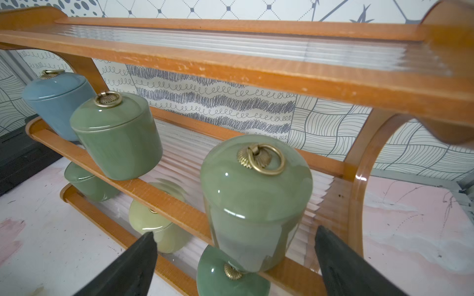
If the gripper were to line up with the green canister at (94, 188), would it shift left or right?
left
Along the gripper's pointing direction, how far is the fingertip plane from the green canister at (94, 188)? Roughly is fine.
186 millimeters
